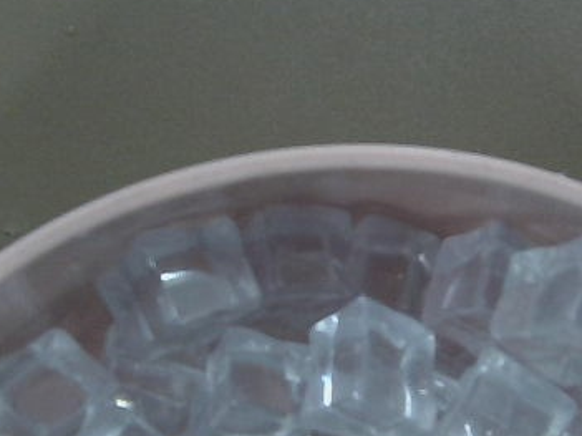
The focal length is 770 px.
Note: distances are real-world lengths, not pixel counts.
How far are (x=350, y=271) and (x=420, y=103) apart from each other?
0.074 metres

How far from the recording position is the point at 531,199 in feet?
0.404

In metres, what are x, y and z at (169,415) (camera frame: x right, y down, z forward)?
(-0.025, 0.042, 0.162)

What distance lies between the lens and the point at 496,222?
13.9 cm

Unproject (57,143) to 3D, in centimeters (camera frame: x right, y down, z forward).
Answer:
(-6.3, -2.0, 21.5)

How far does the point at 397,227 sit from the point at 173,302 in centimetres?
4.6

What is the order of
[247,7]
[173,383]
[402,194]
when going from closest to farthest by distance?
[402,194] < [173,383] < [247,7]

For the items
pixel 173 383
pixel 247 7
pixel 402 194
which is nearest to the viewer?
pixel 402 194

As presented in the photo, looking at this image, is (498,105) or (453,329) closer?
(453,329)

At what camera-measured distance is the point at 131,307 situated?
0.507 feet

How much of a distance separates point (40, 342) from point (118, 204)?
0.058 metres

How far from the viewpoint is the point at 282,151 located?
214mm

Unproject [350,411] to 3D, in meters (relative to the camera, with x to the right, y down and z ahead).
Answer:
(0.012, 0.040, 0.156)

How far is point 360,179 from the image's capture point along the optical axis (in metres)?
0.135

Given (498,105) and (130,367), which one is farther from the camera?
(498,105)

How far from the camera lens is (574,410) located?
6.20 inches

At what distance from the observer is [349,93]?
0.212 m

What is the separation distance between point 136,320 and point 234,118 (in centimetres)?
7.7

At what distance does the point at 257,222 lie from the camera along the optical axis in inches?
6.09

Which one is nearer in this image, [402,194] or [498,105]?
[402,194]

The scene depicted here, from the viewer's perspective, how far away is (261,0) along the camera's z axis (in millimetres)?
210

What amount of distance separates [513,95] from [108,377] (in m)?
0.130
